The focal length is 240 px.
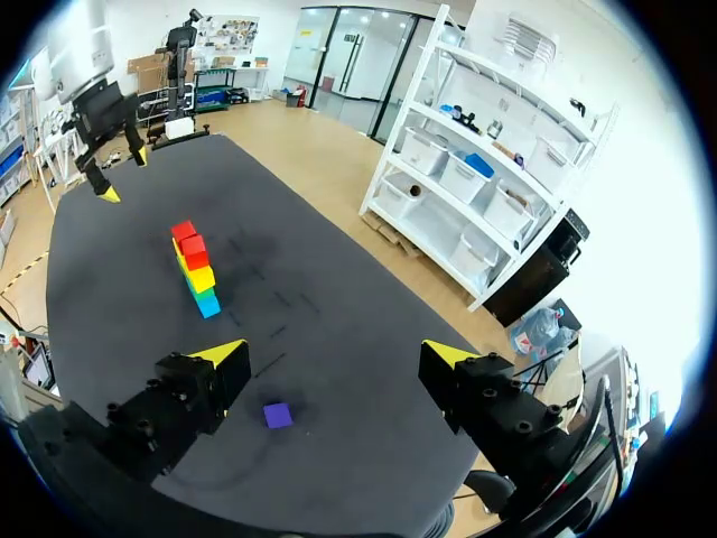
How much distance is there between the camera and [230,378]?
0.279 ft

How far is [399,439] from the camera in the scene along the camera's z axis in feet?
0.88

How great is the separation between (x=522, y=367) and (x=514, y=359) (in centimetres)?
10.8

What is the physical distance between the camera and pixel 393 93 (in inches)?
101.56

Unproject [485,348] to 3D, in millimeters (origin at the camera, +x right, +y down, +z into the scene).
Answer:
(969, 593, 1330)

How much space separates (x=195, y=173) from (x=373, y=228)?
55.27 inches

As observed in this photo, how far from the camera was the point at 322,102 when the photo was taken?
336.0cm

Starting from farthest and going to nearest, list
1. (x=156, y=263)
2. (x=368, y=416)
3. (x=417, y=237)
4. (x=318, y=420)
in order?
(x=417, y=237) > (x=156, y=263) > (x=368, y=416) > (x=318, y=420)

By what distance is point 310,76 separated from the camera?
3075 mm

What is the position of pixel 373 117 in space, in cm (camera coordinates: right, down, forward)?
(43.6, -209.6, 297.1)

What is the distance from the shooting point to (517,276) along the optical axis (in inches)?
50.68

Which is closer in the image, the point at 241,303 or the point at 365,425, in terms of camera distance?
the point at 365,425

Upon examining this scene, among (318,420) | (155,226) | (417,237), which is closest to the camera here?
(318,420)

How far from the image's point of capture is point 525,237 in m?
1.25

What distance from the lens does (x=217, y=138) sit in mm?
691

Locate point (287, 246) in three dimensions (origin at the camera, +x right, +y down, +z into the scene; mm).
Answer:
(-110, -30, 455)

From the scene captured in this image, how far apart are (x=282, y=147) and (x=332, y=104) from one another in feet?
5.74

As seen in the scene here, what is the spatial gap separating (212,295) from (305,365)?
6.59 inches

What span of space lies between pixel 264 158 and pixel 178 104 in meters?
1.04

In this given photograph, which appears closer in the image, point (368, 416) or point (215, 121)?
point (368, 416)

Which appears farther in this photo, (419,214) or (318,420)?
(419,214)

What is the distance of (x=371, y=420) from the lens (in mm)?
282

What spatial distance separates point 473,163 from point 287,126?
8.044ft
